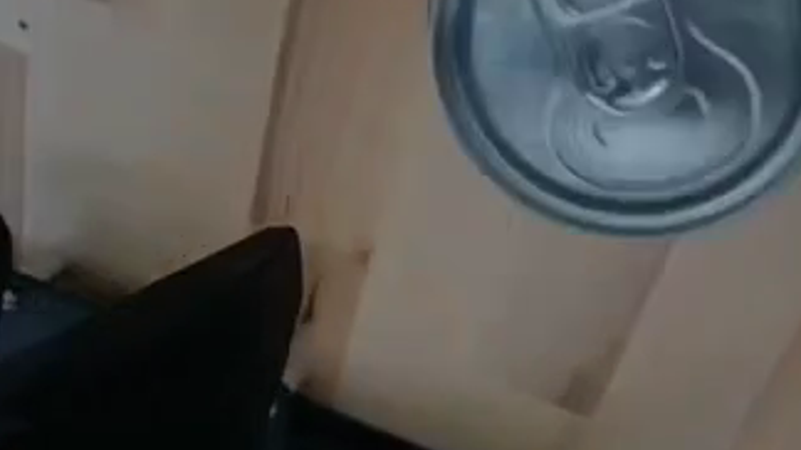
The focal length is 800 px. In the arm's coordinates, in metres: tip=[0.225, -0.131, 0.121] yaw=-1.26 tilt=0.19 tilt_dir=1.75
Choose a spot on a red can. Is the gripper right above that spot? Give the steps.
Red can: at (648, 8)
Spot straight below the gripper: (591, 247)
Offset right in the picture ≈ 0.007 m
Offset up in the picture ≈ 0.035 m
Picture right, in the arm's axes = (cos(yaw), sin(yaw)) = (cos(-1.26), sin(-1.26)) = (0.306, -0.952)
Picture up, in the arm's axes = (-sin(yaw), cos(yaw)) = (0.952, 0.306)
Move = offset right × picture right + offset up × picture up = 0.007 × (0.306, -0.952) + 0.035 × (0.952, 0.306) = (0.035, 0.004) m
Target = tip + move = (0.225, -0.131) + (0.035, 0.004) = (0.260, -0.127) m
Distance to move = √(0.035² + 0.004²) = 0.035 m
Lined up (within 0.02 m)? 0.035 ≥ 0.02, so no
